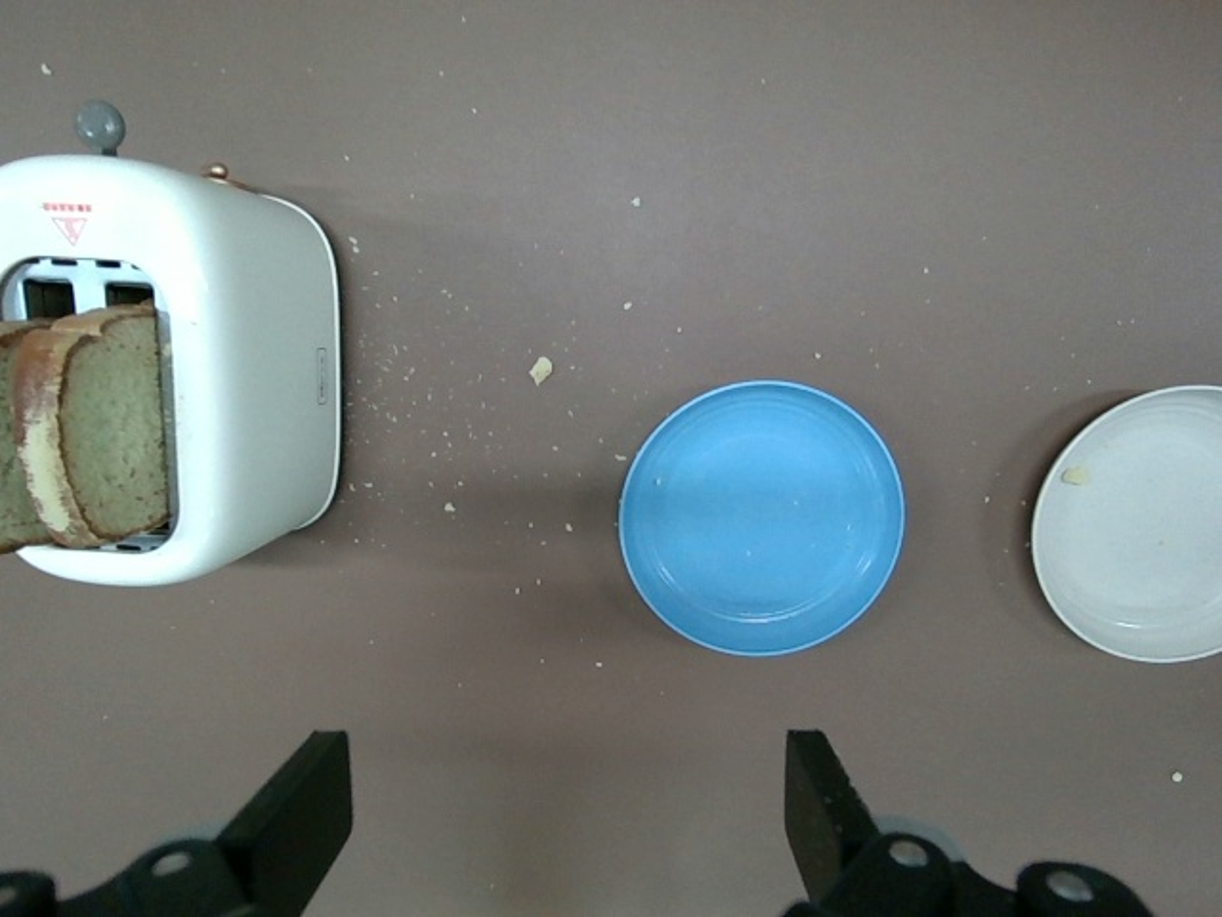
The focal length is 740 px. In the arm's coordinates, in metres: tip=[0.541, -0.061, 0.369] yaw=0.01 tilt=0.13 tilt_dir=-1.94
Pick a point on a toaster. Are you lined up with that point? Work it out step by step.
Toaster: pixel (231, 262)
Spot straight below the gripper: (627, 443)
Error right in the image: about -0.198 m
Error up in the image: about 0.124 m
Image right, in the arm's axes = (cos(yaw), sin(yaw)) = (cos(0.01), sin(0.01)) = (1.000, 0.010)
Image up, in the arm's axes = (-sin(yaw), cos(yaw)) = (-0.010, 1.000)
Move = error right * image right + error up * image up = -0.198 * (1.000, 0.010) + 0.124 * (-0.010, 1.000) = (-0.199, 0.122) m
Goal = tip + move = (0.541, -0.061) + (-0.199, 0.122) = (0.342, 0.061) m
Length of the move = sqrt((-0.199)^2 + 0.122^2) = 0.233 m
Lined up (within 0.02 m)? 0.233 >= 0.02, so no
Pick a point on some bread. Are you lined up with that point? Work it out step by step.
Bread: pixel (86, 377)
Spot straight below the gripper: (627, 443)
Error right in the image: about -0.228 m
Error up in the image: about 0.071 m
Image right, in the arm's axes = (cos(yaw), sin(yaw)) = (cos(0.01), sin(0.01)) = (1.000, 0.010)
Image up, in the arm's axes = (-sin(yaw), cos(yaw)) = (-0.010, 1.000)
Move = error right * image right + error up * image up = -0.228 * (1.000, 0.010) + 0.071 * (-0.010, 1.000) = (-0.229, 0.069) m
Goal = tip + move = (0.541, -0.061) + (-0.229, 0.069) = (0.312, 0.008) m
Length of the move = sqrt((-0.229)^2 + 0.069^2) = 0.239 m
Lined up (within 0.02 m)? 0.239 >= 0.02, so no
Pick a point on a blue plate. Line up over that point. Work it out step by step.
Blue plate: pixel (760, 507)
Spot straight below the gripper: (627, 443)
Error right in the image: about 0.096 m
Error up in the image: about -0.046 m
Image right, in the arm's axes = (cos(yaw), sin(yaw)) = (cos(0.01), sin(0.01)) = (1.000, 0.010)
Image up, in the arm's axes = (-sin(yaw), cos(yaw)) = (-0.010, 1.000)
Move = error right * image right + error up * image up = 0.096 * (1.000, 0.010) + (-0.046) * (-0.010, 1.000) = (0.096, -0.045) m
Goal = tip + move = (0.541, -0.061) + (0.096, -0.045) = (0.637, -0.106) m
Length of the move = sqrt(0.096^2 + (-0.045)^2) = 0.106 m
Lined up to begin with (within 0.02 m)? 0.106 >= 0.02, so no
